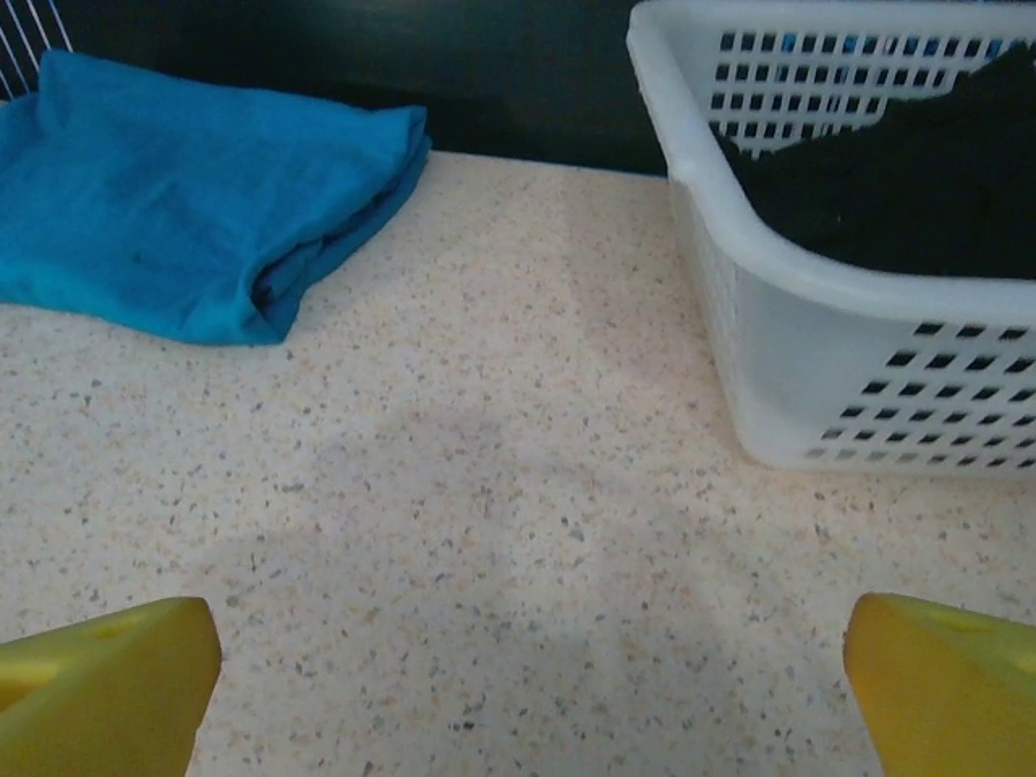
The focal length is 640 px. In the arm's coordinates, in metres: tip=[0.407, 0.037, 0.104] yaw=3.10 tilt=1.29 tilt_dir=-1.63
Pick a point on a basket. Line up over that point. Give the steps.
Basket: pixel (861, 371)
Spot straight below the gripper: below the picture
Error right in the picture ≈ 0.092 m
Error up in the picture ≈ 0.084 m
Picture right, in the arm's axes = (cos(yaw), sin(yaw)) = (cos(3.10), sin(3.10)) = (-0.999, 0.042)
Picture up, in the arm's axes = (-sin(yaw), cos(yaw)) = (-0.042, -0.999)
Move = error right × picture right + error up × picture up = 0.092 × (-0.999, 0.042) + 0.084 × (-0.042, -0.999) = (-0.095, -0.080) m
New position = tip + move = (0.407, 0.037) + (-0.095, -0.080) = (0.312, -0.043) m
Distance to move = √((-0.095)² + (-0.080)²) = 0.124 m
Lined up before the move (within 0.02 m)? 0.124 ≥ 0.02, so no
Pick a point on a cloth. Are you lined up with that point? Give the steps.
Cloth: pixel (174, 209)
Spot straight below the gripper: below the picture
Error right in the picture ≈ -0.168 m
Error up in the picture ≈ 0.244 m
Picture right, in the arm's axes = (cos(yaw), sin(yaw)) = (cos(3.10), sin(3.10)) = (-0.999, 0.042)
Picture up, in the arm's axes = (-sin(yaw), cos(yaw)) = (-0.042, -0.999)
Move = error right × picture right + error up × picture up = -0.168 × (-0.999, 0.042) + 0.244 × (-0.042, -0.999) = (0.158, -0.251) m
New position = tip + move = (0.407, 0.037) + (0.158, -0.251) = (0.565, -0.214) m
Distance to move = √(0.158² + (-0.251)²) = 0.297 m
Lined up (within 0.02 m)? 0.297 ≥ 0.02, so no
